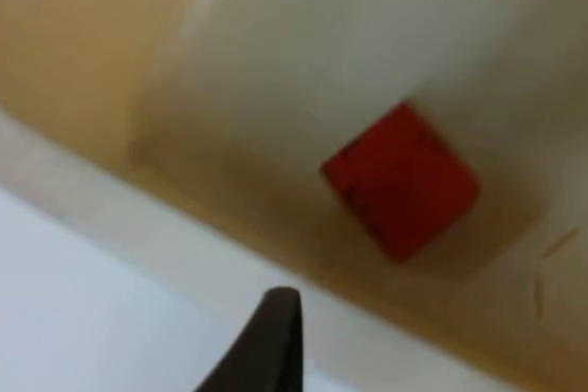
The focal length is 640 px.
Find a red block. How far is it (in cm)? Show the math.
Position in the image: (398, 175)
Edge pixels: (363, 133), (442, 229)
Span in the image = sqrt((442 - 363)^2 + (229 - 133)^2) = 124 px
True span: about 6.1 cm
Depth = focal length * true span / span in the image = 640 * 6.1 / 124 = 31.5 cm
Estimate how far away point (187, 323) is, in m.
0.317
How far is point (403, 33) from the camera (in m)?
0.343
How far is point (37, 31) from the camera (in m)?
0.272
